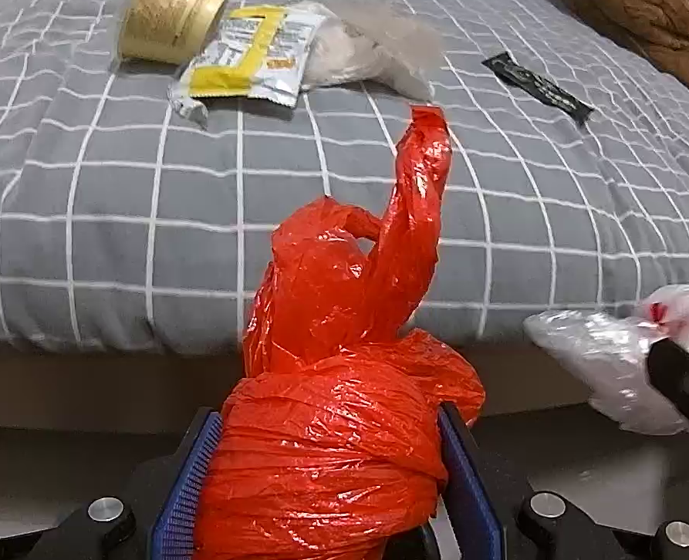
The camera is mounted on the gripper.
Prompt: In this image, which is closer: the surface at <686, 44> or the surface at <570, 68>?
Response: the surface at <570, 68>

Prompt: What's the length of the vector from the surface at <632, 241> to the surface at <570, 68>?
Response: approx. 30.0 cm

Prompt: Where along the depth axis is the surface at <177, 529>, counting from the camera?
Response: approx. 7.2 cm

Prompt: The surface at <170, 139> is how far from the camera?
Response: approx. 26.8 cm

Prompt: What's the spatial distance between the surface at <649, 409> and the surface at <170, 139>?
Response: approx. 28.4 cm

